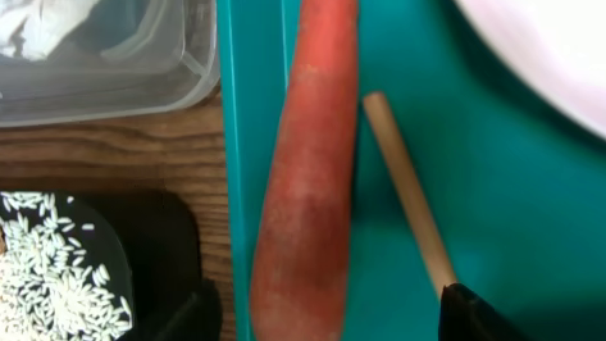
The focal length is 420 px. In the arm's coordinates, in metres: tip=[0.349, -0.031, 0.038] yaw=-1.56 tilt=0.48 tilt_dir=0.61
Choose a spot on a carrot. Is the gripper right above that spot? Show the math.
Carrot: at (300, 257)
Where the gripper would land: (354, 265)
Offset right in the picture ~ -0.012 m
Offset up in the picture ~ 0.004 m
Picture right, in the arm's axes = (cos(yaw), sin(yaw)) = (cos(-1.56), sin(-1.56)) = (0.011, -1.000)
Picture up, in the arm's axes = (-sin(yaw), cos(yaw)) = (1.000, 0.011)
Move = offset right * picture right + offset up * picture up = -0.012 * (0.011, -1.000) + 0.004 * (1.000, 0.011) = (0.004, 0.012) m
Goal = tip + move = (0.349, -0.031) + (0.004, 0.012) = (0.353, -0.019) m
Length of the move = sqrt(0.004**2 + 0.012**2) = 0.013 m
Lined up (within 0.02 m)? 0.013 < 0.02, so yes
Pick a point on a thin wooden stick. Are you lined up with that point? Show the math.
Thin wooden stick: at (377, 108)
Where the gripper would land: (354, 265)
Offset right in the picture ~ 0.004 m
Offset up in the picture ~ 0.045 m
Picture right, in the arm's axes = (cos(yaw), sin(yaw)) = (cos(-1.56), sin(-1.56)) = (0.011, -1.000)
Picture up, in the arm's axes = (-sin(yaw), cos(yaw)) = (1.000, 0.011)
Move = offset right * picture right + offset up * picture up = 0.004 * (0.011, -1.000) + 0.045 * (1.000, 0.011) = (0.045, -0.004) m
Goal = tip + move = (0.349, -0.031) + (0.045, -0.004) = (0.394, -0.035) m
Length of the move = sqrt(0.045**2 + (-0.004)**2) = 0.045 m
Lined up (within 0.02 m)? 0.045 >= 0.02, so no
